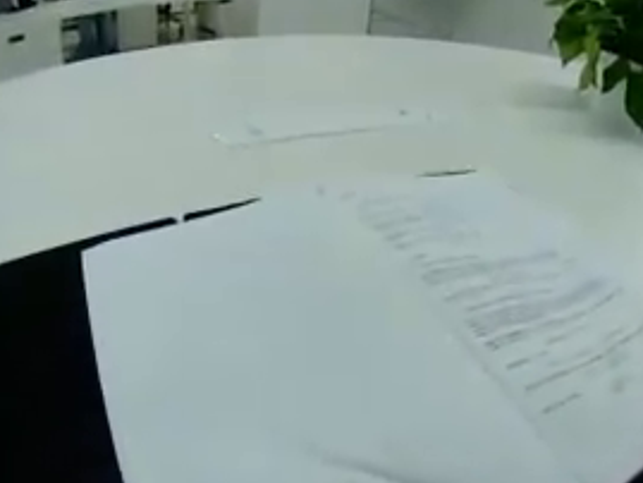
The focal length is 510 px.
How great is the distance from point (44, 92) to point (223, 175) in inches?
19.63

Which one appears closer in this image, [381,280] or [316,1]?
[381,280]

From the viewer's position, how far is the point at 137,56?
2.952ft

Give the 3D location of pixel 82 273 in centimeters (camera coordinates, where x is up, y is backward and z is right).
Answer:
(-1.5, -31.1, -16.0)

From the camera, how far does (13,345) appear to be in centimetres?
25.3

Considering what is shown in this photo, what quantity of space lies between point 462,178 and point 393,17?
3.404m

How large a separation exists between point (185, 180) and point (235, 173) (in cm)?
4.5

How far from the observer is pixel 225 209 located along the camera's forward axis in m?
0.387

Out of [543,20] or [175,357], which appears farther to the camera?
[543,20]

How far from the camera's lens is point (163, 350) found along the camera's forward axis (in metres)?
0.255

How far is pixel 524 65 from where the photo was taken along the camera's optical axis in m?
1.154

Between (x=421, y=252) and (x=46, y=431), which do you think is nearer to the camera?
(x=46, y=431)

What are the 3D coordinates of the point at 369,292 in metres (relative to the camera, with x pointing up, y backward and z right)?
(-0.031, -0.300, 0.029)

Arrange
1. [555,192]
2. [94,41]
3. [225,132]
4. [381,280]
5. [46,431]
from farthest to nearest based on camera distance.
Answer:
1. [94,41]
2. [225,132]
3. [555,192]
4. [381,280]
5. [46,431]

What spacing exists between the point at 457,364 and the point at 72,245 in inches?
10.91

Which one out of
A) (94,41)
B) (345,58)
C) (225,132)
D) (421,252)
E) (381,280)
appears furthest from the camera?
(94,41)

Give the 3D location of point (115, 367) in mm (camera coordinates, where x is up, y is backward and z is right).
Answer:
(-62, -244, -109)

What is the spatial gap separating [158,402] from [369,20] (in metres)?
3.235

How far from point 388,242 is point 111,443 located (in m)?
0.221

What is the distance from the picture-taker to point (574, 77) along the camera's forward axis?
1.190m

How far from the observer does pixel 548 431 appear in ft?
0.708

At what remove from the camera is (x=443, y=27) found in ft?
10.187

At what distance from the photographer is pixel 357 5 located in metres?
2.944
